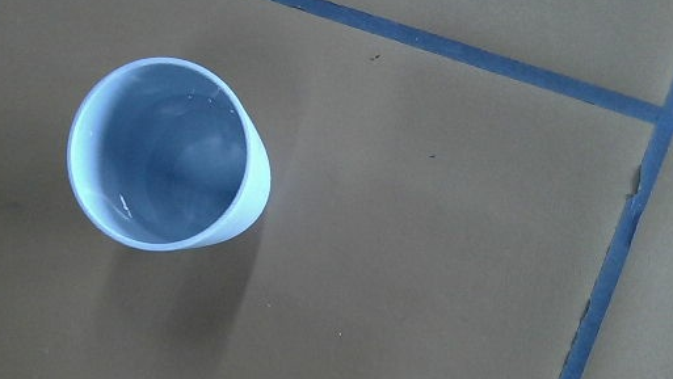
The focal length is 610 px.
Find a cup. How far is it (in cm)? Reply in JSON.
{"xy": [171, 175], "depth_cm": 33.4}
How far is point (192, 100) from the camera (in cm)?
29.4
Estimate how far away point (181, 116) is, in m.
0.311
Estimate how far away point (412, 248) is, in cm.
33.4
